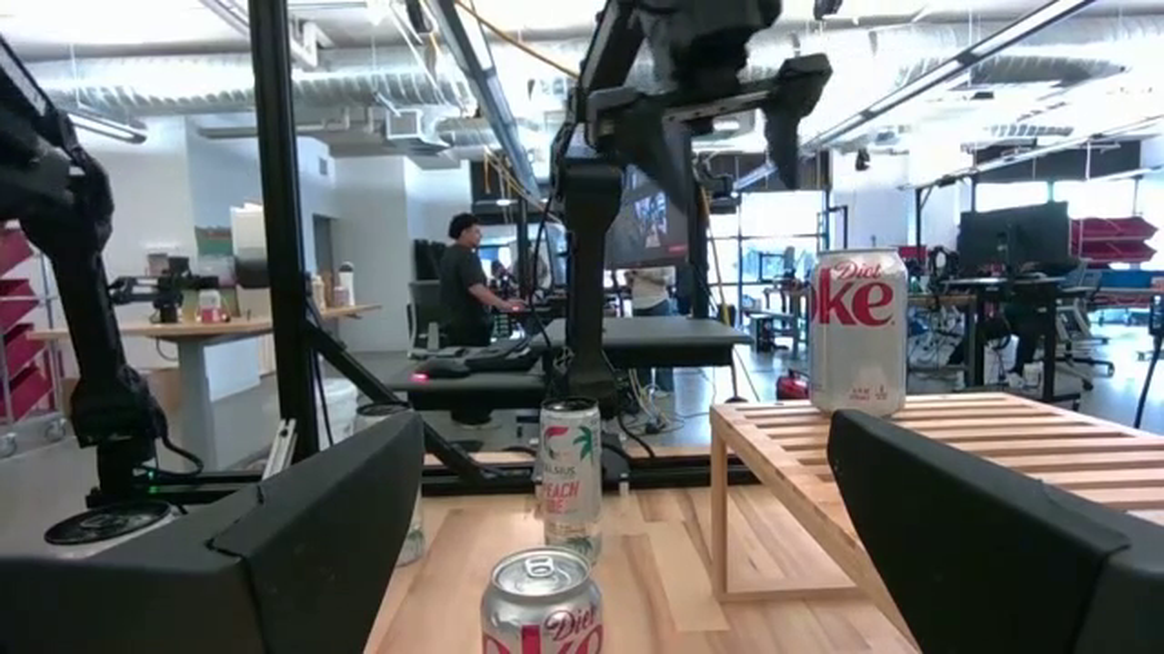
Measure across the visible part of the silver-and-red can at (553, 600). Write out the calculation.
Actual span ≈ 6.2 cm
Edge pixels: (482, 600), (601, 600)
Span in pixels = 601 − 482 = 119 px
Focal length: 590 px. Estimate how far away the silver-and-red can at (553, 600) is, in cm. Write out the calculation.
Distance = focal length × actual span ÷ span in pixels = 590 × 6.2 ÷ 119 = 30.7 cm
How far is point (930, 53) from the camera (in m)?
3.868
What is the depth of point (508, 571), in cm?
30.4
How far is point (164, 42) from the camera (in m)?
3.967
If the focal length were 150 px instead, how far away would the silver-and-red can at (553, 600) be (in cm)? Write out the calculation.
Distance = focal length × actual span ÷ span in pixels = 150 × 6.2 ÷ 119 = 7.8 cm
